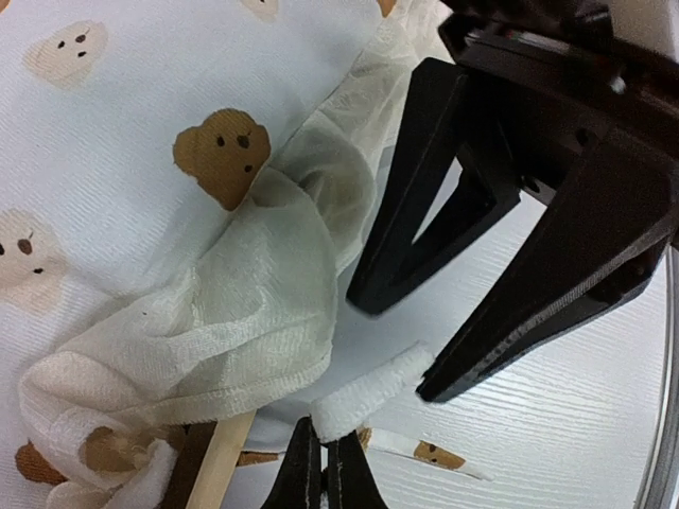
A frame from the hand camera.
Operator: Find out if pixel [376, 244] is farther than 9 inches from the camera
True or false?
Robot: False
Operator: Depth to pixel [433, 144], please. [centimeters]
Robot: 9.3
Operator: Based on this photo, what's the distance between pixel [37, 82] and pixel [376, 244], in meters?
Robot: 0.136
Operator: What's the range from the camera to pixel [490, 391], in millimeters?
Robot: 202
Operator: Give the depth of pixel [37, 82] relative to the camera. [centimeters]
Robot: 9.3
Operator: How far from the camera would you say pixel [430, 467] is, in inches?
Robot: 7.3
